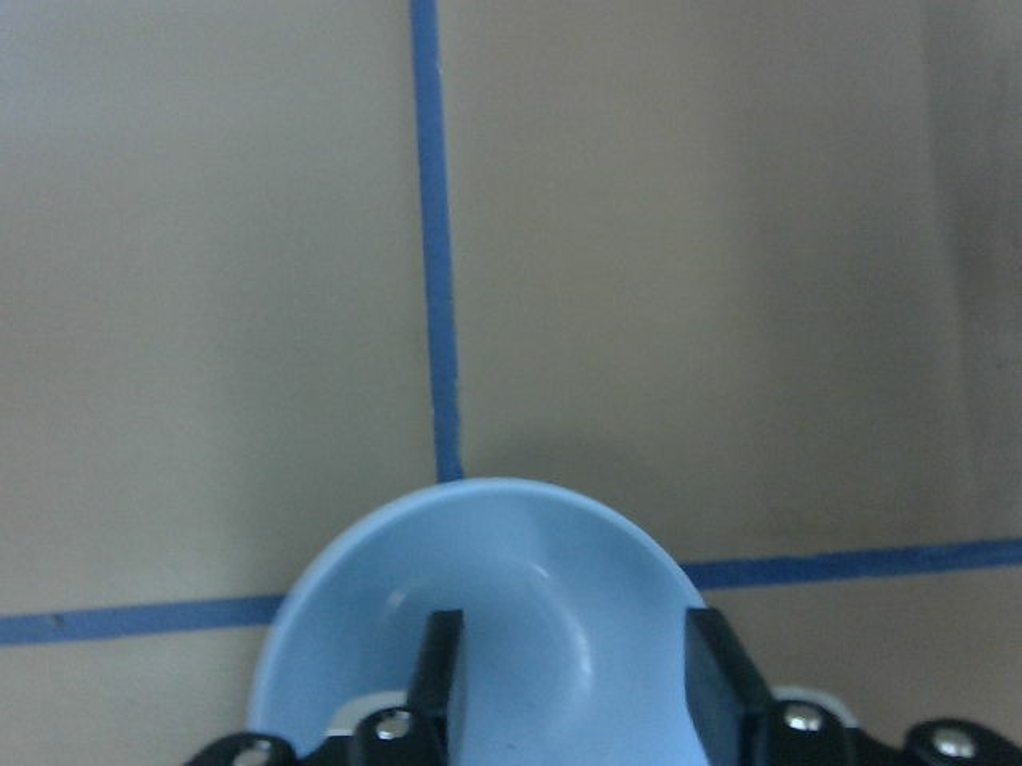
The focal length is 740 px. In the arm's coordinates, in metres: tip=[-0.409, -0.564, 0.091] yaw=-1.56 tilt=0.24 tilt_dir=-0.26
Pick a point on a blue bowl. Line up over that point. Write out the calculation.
Blue bowl: pixel (569, 594)
Going straight down, the gripper lands at: (540, 591)
Offset right in the image ≈ 0.009 m
Offset up in the image ≈ -0.001 m
Image right, in the arm's axes = (cos(yaw), sin(yaw)) = (cos(-1.56), sin(-1.56)) = (0.011, -1.000)
Image up, in the arm's axes = (-sin(yaw), cos(yaw)) = (1.000, 0.011)
Move = offset right · image right + offset up · image up = 0.009 · (0.011, -1.000) + (-0.001) · (1.000, 0.011) = (-0.001, -0.009) m
Goal = tip + move = (-0.409, -0.564) + (-0.001, -0.009) = (-0.410, -0.573) m
Distance to move = √((-0.001)² + (-0.009)²) = 0.009 m
Lined up before moving (within 0.02 m)? 0.009 < 0.02, so yes
